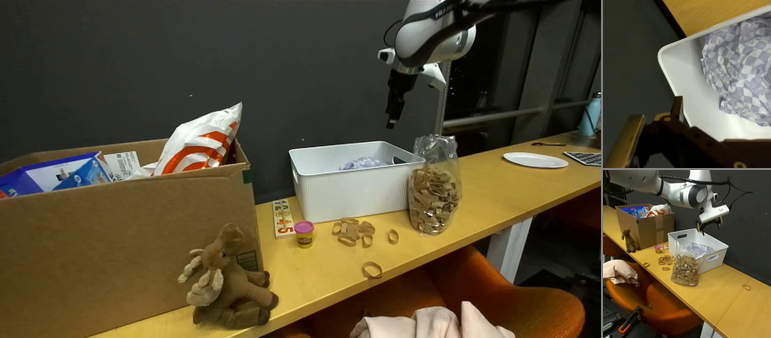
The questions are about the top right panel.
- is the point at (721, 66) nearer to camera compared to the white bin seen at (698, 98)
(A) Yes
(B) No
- A
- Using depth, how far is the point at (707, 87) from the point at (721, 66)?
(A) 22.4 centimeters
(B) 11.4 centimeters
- B
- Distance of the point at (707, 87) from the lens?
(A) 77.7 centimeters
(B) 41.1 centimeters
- B
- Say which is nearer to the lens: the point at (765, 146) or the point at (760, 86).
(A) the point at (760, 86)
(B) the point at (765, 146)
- B
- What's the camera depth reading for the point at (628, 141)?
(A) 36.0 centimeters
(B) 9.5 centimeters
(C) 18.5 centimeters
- B
